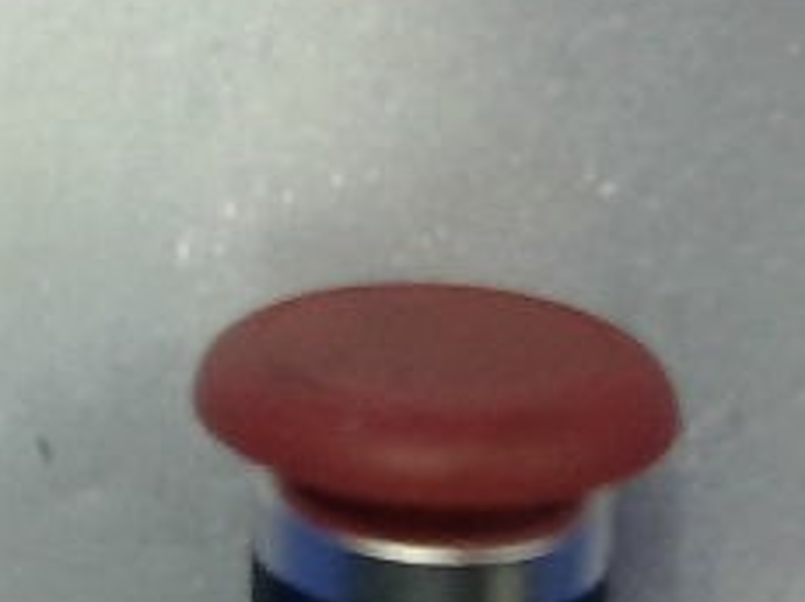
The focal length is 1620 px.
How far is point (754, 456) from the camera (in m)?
0.152
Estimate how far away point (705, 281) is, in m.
0.149
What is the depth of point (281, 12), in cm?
14.4
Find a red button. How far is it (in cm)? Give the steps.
Pixel: (456, 411)
Opposite edges: (201, 411), (677, 411)
Span in pixels = 677 - 201 = 476 px
Actual span ~ 3.5 cm
Depth = focal length * actual span / span in pixels = 1620 * 3.5 / 476 = 11.9 cm
